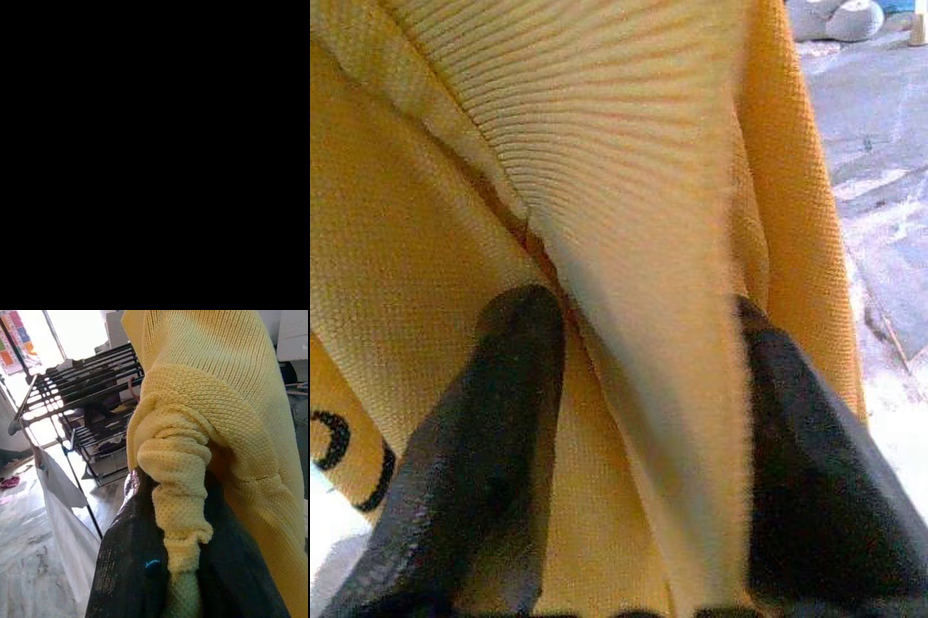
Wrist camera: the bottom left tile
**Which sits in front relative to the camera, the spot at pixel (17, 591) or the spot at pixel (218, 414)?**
spot at pixel (218, 414)

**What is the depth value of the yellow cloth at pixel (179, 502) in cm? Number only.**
6.0

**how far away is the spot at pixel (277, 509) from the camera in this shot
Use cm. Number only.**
8.9

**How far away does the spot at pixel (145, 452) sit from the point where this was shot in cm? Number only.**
6.6

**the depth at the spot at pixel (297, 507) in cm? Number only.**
9.2

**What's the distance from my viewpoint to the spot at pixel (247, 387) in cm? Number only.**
8.3

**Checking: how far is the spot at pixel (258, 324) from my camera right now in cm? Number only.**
9.7

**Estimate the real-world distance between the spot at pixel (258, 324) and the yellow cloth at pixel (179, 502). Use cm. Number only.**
7.9

